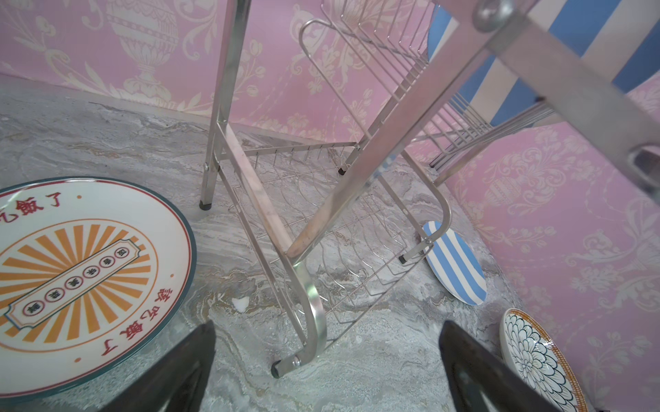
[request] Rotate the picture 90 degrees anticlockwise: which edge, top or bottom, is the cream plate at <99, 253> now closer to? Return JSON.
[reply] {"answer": "bottom"}
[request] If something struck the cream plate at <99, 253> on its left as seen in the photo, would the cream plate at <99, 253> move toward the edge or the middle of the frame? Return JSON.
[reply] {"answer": "the middle"}
